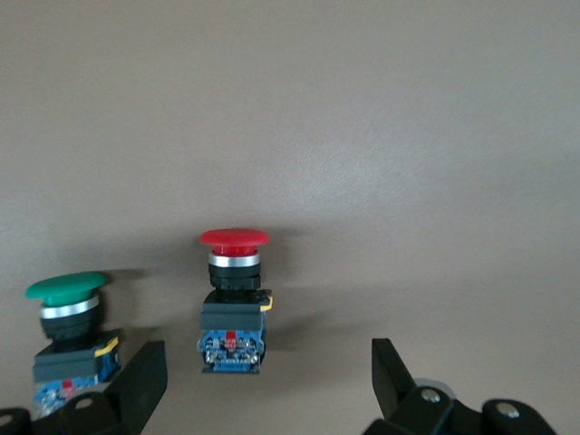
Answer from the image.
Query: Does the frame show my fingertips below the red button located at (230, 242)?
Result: yes
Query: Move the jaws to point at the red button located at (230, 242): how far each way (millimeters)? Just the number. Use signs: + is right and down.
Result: -23, -43
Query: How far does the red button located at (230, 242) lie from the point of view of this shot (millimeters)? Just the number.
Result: 194
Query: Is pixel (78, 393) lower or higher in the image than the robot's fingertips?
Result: lower
